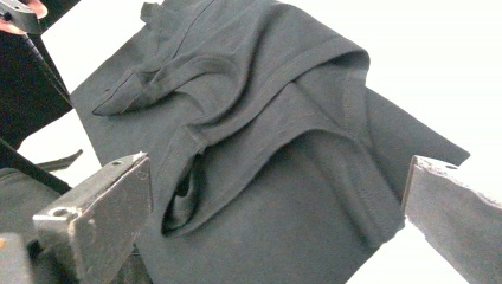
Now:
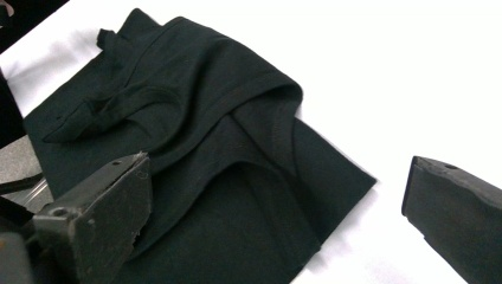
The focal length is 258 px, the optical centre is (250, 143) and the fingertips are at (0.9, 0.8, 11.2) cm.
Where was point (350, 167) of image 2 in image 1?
[438, 139]
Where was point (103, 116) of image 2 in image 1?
[153, 87]
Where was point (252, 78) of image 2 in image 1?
[318, 44]
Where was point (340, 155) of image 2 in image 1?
[424, 126]
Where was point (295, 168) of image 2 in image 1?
[371, 139]
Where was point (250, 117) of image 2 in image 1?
[317, 85]
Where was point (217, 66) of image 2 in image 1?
[277, 32]
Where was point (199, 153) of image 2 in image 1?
[260, 123]
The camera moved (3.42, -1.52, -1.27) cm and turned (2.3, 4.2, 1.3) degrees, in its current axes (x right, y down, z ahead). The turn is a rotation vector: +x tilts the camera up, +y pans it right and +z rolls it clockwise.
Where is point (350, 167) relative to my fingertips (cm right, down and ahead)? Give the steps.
Match in image 1: (438, 139)
Lens distortion: small
With the camera's turn undone = (438, 139) rotated by (-2.3, -4.2, -1.3) degrees = (410, 145)
Disparity in x = 410 − 350 = 60 px
Pixels from centre = 410 − 250 = 160 px
Depth = (focal length × move right − pixels from centre × move ahead) / disparity = (258 × 3.42 − 160 × (-1.27)) / 60 = (882.36 − (-203.2)) / 60 = 1085.56 / 60 = 18.1 cm
Right of the camera = (x − centre x) × depth / focal length = (350 − 250) × 18.1 / 258 = 7.0 cm
Down from the camera = (y − centre y) × depth / focal length = (167 − 143) × 18.1 / 258 = 1.7 cm
From the fingertips = (right, down, depth) − fingertips = (7.0, 1.7, 18.1) − (0.9, 0.8, 11.2) = (6.1, 0.9, 6.9) cm
Would the fingertips close on that exact spot? no
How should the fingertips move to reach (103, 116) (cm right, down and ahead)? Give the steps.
Match in image 1: (153, 87)
Lens distortion: small
With the camera's turn undone = (153, 87) rotated by (-2.3, -4.2, -1.3) degrees = (130, 99)
Disparity in x = 130 − 103 = 27 px
Pixels from centre = 130 − 250 = -120 px
Depth = (focal length × move right − pixels from centre × move ahead) / disparity = (258 × 3.42 − (-120) × (-1.27)) / 27 = (882.36 − 152.4) / 27 = 729.96 / 27 = 27.0 cm
Right of the camera = (x − centre x) × depth / focal length = (103 − 250) × 27.0 / 258 = -15.4 cm
Down from the camera = (y − centre y) × depth / focal length = (116 − 143) × 27.0 / 258 = -2.8 cm
From the fingertips = (right, down, depth) − fingertips = (-15.4, -2.8, 27.0) − (0.9, 0.8, 11.2) = (-16.3, -3.6, 15.8) cm
Would the fingertips close on that exact spot? no
